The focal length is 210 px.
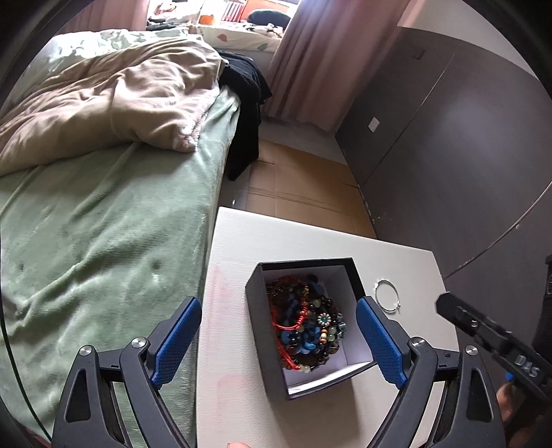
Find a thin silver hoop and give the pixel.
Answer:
(387,296)

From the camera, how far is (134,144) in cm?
26.4

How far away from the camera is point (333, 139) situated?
1577 mm

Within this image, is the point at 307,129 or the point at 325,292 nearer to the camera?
the point at 325,292

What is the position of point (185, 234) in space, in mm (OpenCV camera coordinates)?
(-109, -6, 235)

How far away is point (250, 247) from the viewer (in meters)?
0.252

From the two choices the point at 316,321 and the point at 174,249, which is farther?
the point at 174,249

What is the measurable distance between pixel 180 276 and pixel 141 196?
0.421ft

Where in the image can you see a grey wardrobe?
[448, 137]

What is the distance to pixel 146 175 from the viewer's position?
10.13 inches

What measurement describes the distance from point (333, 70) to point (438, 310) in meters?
1.581

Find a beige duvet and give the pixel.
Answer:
(114,92)

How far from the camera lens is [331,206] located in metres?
1.062

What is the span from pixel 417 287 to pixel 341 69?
1.481 m

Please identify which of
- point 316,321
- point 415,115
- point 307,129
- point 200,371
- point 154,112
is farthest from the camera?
point 307,129

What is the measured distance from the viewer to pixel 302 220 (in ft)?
3.088

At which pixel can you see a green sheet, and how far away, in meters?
(103, 224), 0.196 meters

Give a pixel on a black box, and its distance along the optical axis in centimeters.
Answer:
(257, 330), 18.3 centimeters

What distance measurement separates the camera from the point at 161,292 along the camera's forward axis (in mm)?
187

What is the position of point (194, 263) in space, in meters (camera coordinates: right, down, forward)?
(-0.094, 0.027, 0.227)

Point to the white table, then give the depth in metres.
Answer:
[241,248], 0.247 metres

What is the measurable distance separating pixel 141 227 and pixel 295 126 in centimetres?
158.2

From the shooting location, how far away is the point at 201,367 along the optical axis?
160mm
